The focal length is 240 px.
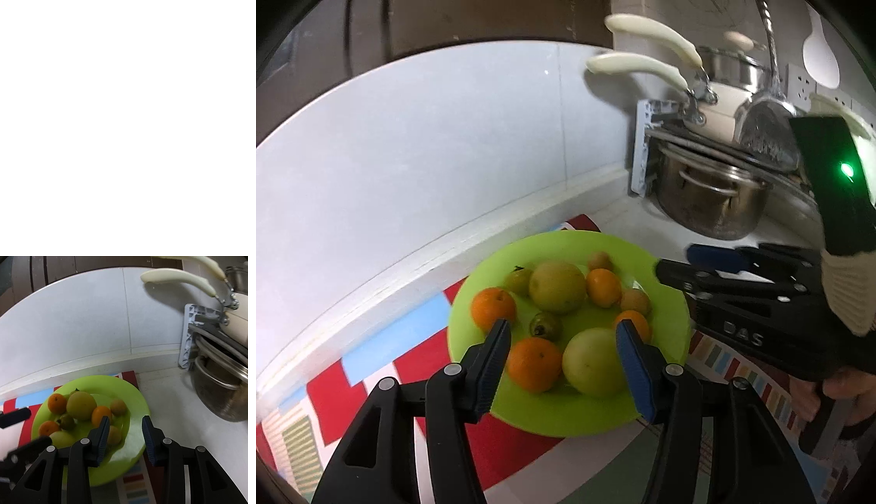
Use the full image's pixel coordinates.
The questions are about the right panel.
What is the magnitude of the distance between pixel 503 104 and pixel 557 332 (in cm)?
22.0

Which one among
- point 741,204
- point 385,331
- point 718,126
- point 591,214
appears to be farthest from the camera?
point 591,214

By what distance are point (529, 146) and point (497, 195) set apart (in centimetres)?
6.5

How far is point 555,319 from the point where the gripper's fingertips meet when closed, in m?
0.061

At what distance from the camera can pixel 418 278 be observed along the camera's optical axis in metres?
0.211

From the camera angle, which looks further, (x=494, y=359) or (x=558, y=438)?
(x=558, y=438)

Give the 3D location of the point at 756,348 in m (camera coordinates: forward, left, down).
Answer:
(0.069, -0.080, 0.035)

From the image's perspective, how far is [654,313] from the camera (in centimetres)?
20.5

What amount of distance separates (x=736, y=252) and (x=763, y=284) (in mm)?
65

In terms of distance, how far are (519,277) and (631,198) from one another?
259 millimetres

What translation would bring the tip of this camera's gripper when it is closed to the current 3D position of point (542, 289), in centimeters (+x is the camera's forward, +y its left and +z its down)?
(6.3, 1.7, -1.3)

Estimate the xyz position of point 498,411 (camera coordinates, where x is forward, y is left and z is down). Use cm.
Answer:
(14.1, 4.6, 10.6)

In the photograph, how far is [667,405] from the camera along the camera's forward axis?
0.062 metres

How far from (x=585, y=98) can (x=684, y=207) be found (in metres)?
0.199

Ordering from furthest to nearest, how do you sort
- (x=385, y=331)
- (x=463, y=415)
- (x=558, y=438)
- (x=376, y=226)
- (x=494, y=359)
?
(x=385, y=331) > (x=376, y=226) > (x=558, y=438) > (x=494, y=359) > (x=463, y=415)

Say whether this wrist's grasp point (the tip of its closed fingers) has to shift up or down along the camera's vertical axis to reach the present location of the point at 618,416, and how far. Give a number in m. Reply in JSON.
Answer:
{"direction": "down", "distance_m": 0.071}

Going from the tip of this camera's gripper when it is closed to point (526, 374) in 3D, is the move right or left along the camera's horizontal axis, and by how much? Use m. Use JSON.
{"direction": "left", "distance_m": 0.025}

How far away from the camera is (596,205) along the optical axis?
0.349 meters

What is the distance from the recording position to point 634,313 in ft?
0.601

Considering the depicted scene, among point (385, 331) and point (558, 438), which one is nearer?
point (558, 438)

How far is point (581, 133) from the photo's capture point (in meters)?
0.279

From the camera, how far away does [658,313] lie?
202mm

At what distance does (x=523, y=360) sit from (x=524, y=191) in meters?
0.194

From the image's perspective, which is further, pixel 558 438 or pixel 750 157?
pixel 750 157

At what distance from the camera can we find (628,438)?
0.136 metres

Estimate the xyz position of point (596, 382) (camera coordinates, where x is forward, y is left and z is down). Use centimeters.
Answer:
(13.7, -2.2, 7.6)

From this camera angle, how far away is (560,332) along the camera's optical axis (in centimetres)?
19.2
